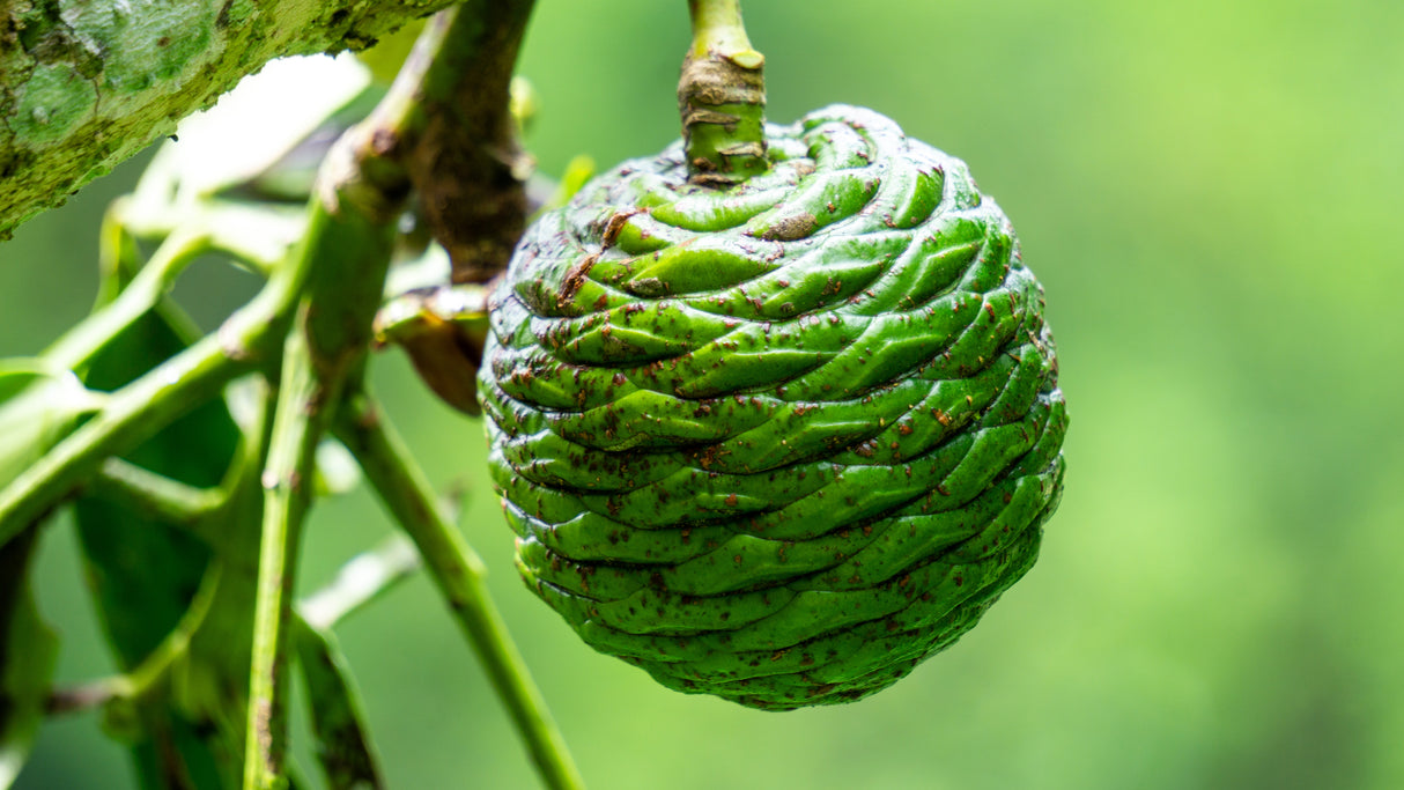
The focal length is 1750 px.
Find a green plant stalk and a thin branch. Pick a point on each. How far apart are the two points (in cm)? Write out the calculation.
Green plant stalk: pixel (157, 494), depth ≈ 29.4 cm
Thin branch: pixel (130, 301), depth ≈ 30.6 cm
Difference across the image ≈ 3.4 cm
Depth difference = 30.6 - 29.4 = 1.2 cm
Total distance = sqrt(difference across the image^2 + depth difference^2) = sqrt(3.4^2 + 1.2^2) = 3.6 cm
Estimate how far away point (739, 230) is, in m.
0.20
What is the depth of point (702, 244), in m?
0.20
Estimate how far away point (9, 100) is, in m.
0.18
